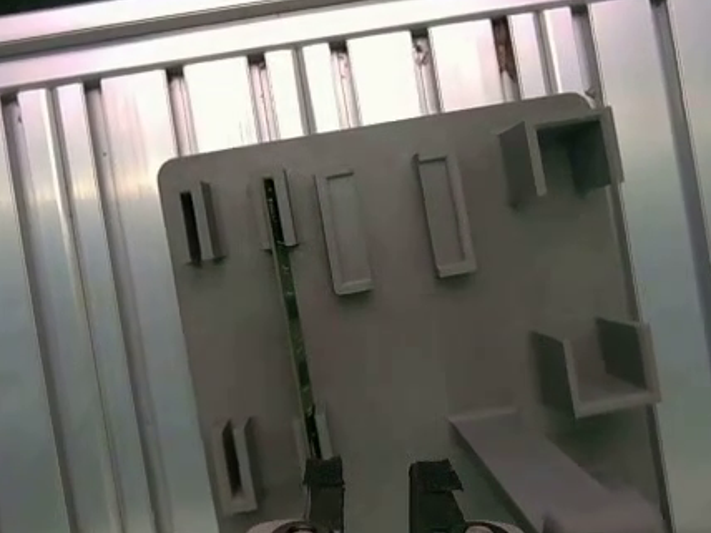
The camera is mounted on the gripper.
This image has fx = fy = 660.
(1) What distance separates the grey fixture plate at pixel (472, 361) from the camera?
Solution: 308 mm.
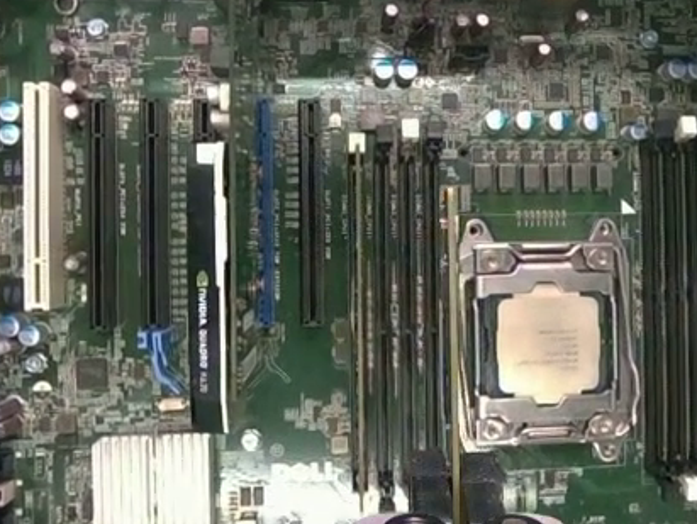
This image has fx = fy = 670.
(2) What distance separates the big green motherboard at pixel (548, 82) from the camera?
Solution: 274 mm.
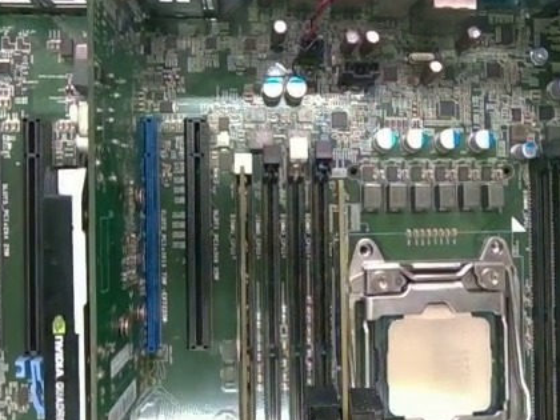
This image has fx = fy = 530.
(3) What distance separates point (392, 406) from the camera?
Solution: 208 mm.
